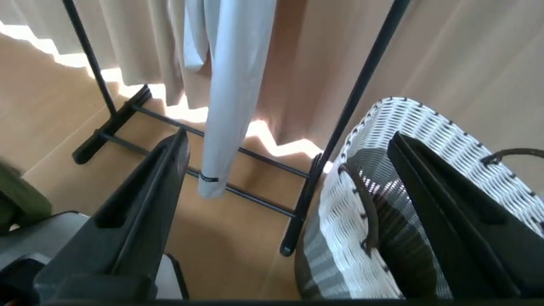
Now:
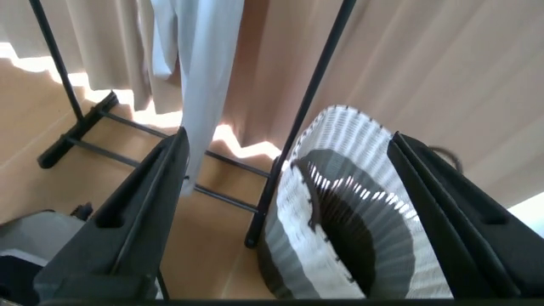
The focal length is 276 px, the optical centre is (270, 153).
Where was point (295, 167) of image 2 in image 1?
[344, 173]
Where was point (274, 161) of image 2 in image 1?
[313, 160]
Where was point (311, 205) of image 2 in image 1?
[366, 222]
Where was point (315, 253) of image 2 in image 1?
[369, 281]
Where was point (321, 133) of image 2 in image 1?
[372, 129]
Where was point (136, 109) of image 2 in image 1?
[168, 103]
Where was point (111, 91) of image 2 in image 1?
[144, 85]
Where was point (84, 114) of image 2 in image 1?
[117, 109]
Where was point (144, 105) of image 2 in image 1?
[176, 100]
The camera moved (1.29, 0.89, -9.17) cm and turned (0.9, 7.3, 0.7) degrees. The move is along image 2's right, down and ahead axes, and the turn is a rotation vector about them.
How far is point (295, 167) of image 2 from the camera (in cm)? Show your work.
In image 1: (344, 173)
Lens distortion: small
With the camera's turn undone = (344, 173) rotated by (-0.9, -7.3, -0.7) degrees = (308, 176)
Parallax in x = 308 - 295 = 13 px
Pixels from centre = 308 - 270 = 38 px
Depth = (focal length · move right - pixels from centre · move ahead) / parallax = (276 · 1.29 - 38 · (-9.17)) / 13 = (356.04 - (-348.46)) / 13 = 704.5 / 13 = 54.2 cm
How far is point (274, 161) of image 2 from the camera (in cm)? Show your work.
In image 1: (313, 160)
Lens distortion: small
With the camera's turn undone = (313, 160) rotated by (-0.9, -7.3, -0.7) degrees = (278, 164)
Parallax in x = 278 - 274 = 4 px, too small to triangulate
Depth ≈ 108.7 cm
